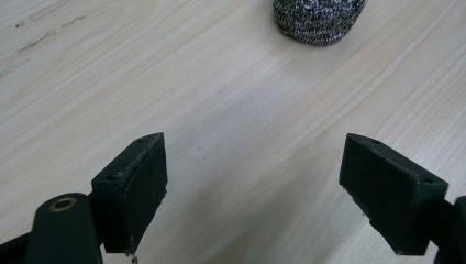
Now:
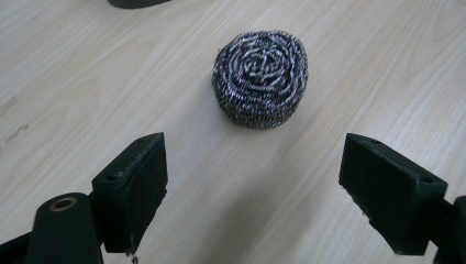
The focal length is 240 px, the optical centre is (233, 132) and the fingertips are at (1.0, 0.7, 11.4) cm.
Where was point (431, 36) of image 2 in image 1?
out of view
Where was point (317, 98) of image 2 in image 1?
[369, 29]
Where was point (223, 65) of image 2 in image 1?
out of view
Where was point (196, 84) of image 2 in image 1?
[254, 1]
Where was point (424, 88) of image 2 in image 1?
out of view
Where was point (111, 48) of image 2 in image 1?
out of view
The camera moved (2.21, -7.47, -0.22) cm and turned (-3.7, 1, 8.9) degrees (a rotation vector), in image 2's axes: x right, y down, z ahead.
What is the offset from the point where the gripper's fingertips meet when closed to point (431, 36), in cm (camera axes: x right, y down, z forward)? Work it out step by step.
Match in image 1: out of view, so can't triangulate
Estimated depth ≈ 17.7 cm
Right of the camera ≈ 14.8 cm
Down from the camera ≈ -7.1 cm
From the fingertips = (right, down, depth) − fingertips = (14.8, -7.1, 17.7) − (1.0, 0.7, 11.4) = (13.8, -7.8, 6.3) cm
Between the fingers? no
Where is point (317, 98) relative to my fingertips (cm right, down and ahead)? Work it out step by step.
Match in image 1: (369, 29)
Lens distortion: small
Without the rotation = (369, 29) rotated by (3.7, -1, -8.9) degrees = (349, -9)
Shift in y = -9 − 98 = -107 px
Pixels from centre = -9 − 132 = -141 px
Depth = (focal length × move down − pixels from centre × move ahead) / shift = (240 × (-7.47) − (-141) × (-0.22)) / (-107) = (-1792.8 − 31.02) / (-107) = -1823.82 / (-107) = 17.0 cm
Right of the camera = (x − centre x) × depth / focal length = (317 − 233) × 17.0 / 240 = 6.0 cm
Down from the camera = (y − centre y) × depth / focal length = (98 − 132) × 17.0 / 240 = -2.4 cm
From the fingertips = (right, down, depth) − fingertips = (6.0, -2.4, 17.0) − (1.0, 0.7, 11.4) = (5.0, -3.1, 5.6) cm
Between the fingers? no
